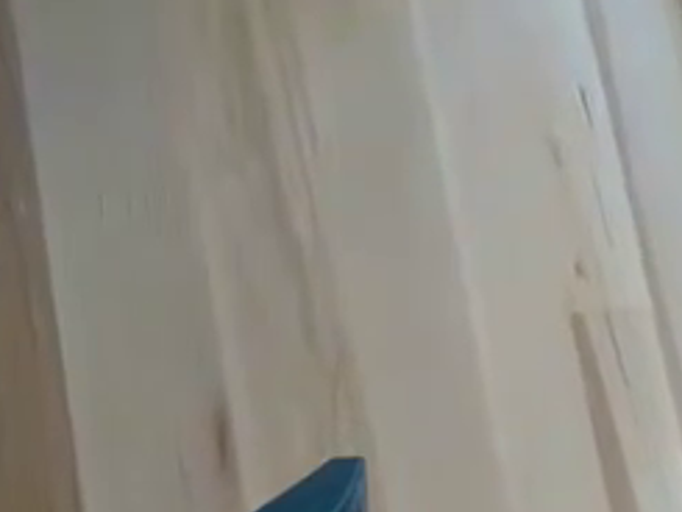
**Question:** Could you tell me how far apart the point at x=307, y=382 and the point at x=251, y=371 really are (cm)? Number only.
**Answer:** 1.8

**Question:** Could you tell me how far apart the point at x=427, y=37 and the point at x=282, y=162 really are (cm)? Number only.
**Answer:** 8.4

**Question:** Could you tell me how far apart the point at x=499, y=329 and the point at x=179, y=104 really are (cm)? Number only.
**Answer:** 13.2

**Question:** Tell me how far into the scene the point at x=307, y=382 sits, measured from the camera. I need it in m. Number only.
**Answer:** 0.287

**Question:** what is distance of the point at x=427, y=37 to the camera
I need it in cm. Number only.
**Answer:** 34.7

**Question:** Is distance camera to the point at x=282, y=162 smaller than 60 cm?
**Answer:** yes

